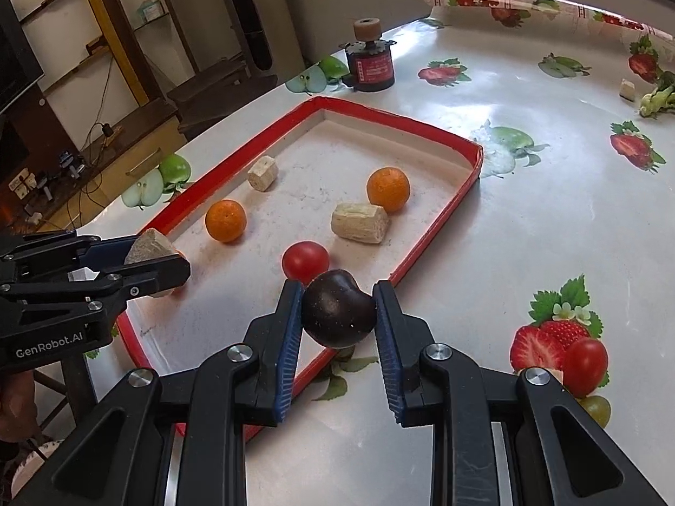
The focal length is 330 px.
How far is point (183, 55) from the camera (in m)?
1.76
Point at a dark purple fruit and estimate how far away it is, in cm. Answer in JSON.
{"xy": [339, 308], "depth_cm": 11.2}
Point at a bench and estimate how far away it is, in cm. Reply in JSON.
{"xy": [517, 221], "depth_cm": 23.2}
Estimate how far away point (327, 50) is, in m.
2.01
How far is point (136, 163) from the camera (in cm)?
154.7
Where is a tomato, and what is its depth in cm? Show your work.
Position in the image: (306, 260)
Edges: (285, 274), (324, 247)
Span in pixels = √((324 − 285)² + (274 − 247)²) = 47 px
True span ≈ 3.2 cm
Distance from the camera = focal length × true span ÷ span in pixels = 330 × 3.2 ÷ 47 = 22.5 cm
